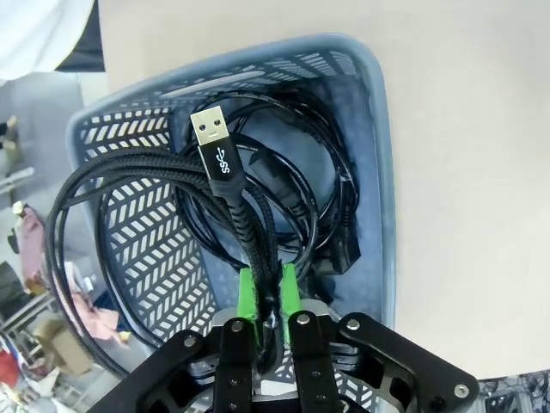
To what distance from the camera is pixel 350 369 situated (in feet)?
0.33

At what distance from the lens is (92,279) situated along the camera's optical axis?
1974 mm

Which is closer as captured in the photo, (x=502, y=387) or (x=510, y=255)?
(x=510, y=255)

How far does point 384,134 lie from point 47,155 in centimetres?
235.4

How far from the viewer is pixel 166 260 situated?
302 mm

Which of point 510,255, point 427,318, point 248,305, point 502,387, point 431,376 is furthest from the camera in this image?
point 502,387

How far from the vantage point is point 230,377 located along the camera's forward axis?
0.266 feet

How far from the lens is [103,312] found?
1.99 meters

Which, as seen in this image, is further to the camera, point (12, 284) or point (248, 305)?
point (12, 284)

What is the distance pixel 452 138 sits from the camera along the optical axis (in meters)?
0.23

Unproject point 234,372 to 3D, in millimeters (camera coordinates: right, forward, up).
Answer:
(-12, 83, -48)

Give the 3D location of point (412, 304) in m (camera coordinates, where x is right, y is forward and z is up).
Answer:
(0.144, 0.298, -0.098)

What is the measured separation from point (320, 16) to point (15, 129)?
2.71m

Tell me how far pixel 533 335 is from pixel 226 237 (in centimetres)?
38.9

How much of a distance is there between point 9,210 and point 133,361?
1810mm

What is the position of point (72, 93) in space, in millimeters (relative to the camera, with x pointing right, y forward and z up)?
(-1200, 1472, 694)

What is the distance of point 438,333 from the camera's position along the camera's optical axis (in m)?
0.30

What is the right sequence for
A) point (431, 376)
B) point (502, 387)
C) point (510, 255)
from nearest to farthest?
point (431, 376)
point (510, 255)
point (502, 387)

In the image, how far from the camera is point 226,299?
0.38 metres

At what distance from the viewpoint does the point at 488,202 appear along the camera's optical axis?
23.6 cm

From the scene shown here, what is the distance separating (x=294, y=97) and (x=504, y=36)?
0.19 m

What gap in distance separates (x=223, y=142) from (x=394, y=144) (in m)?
0.18

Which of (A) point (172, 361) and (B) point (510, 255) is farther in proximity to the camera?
(B) point (510, 255)
